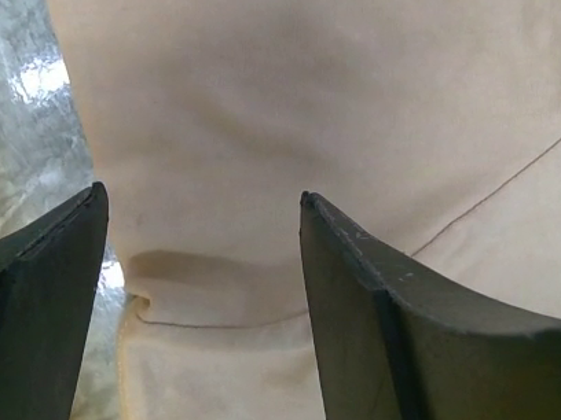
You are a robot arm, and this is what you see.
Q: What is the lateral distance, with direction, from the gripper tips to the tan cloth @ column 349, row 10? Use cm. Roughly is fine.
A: From here, 5 centimetres to the right.
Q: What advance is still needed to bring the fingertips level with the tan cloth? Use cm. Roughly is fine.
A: About 7 centimetres.
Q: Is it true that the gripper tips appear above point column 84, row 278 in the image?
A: Yes.
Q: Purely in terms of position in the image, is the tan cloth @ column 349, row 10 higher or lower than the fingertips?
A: In the image, the tan cloth @ column 349, row 10 appears higher than the fingertips.
